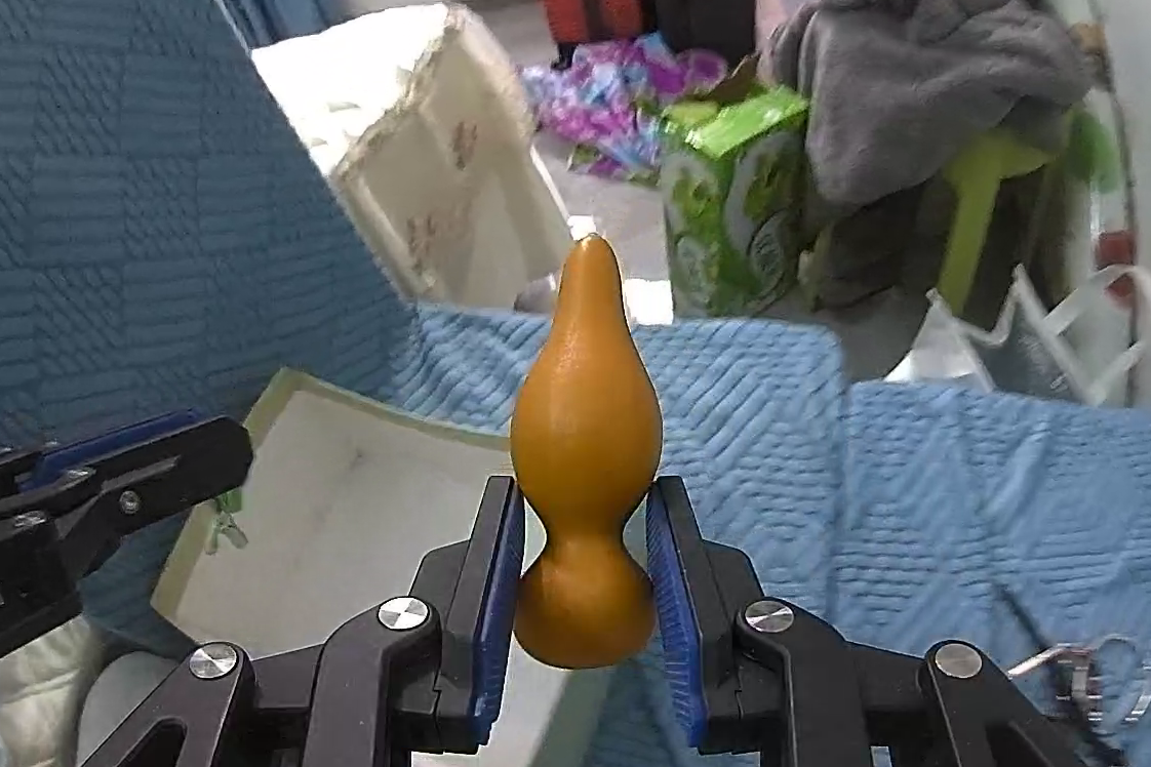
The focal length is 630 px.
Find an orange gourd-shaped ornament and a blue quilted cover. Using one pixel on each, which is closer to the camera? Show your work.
Orange gourd-shaped ornament: at (583, 458), depth ≈ 10.8 cm
Blue quilted cover: at (1044, 471), depth ≈ 32.7 cm
Depths: 10.8 < 32.7
Closer: orange gourd-shaped ornament
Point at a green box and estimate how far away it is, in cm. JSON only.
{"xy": [729, 202], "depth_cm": 75.4}
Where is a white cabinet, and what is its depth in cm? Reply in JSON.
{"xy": [429, 139], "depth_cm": 63.0}
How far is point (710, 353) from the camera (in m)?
0.443
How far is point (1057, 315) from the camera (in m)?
0.525
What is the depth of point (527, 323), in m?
0.499
